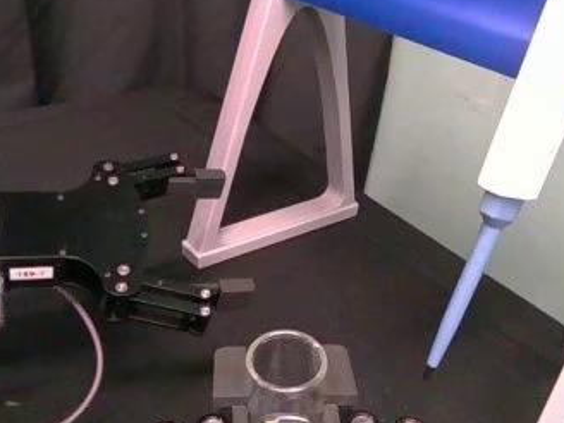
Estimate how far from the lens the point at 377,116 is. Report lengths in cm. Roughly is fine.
102 cm

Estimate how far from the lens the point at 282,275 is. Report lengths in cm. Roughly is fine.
53 cm

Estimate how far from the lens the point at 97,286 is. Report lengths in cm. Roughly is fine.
34 cm

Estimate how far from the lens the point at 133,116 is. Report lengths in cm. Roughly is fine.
75 cm

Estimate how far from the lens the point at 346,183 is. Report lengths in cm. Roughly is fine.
60 cm

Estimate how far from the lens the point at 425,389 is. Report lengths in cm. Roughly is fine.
45 cm

